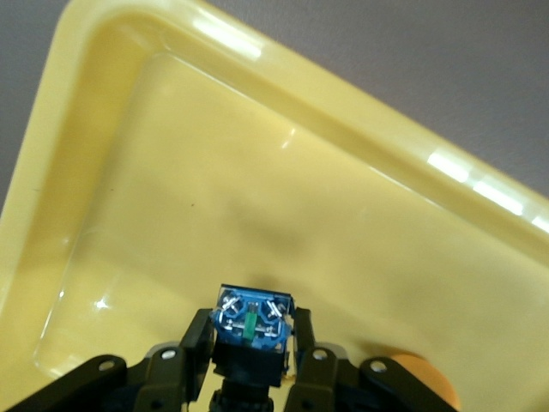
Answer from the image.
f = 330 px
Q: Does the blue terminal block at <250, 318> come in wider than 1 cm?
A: Yes.
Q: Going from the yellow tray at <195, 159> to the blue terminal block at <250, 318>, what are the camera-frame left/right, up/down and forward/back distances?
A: 3.0 cm to the right, 7.3 cm down, 2.5 cm back.
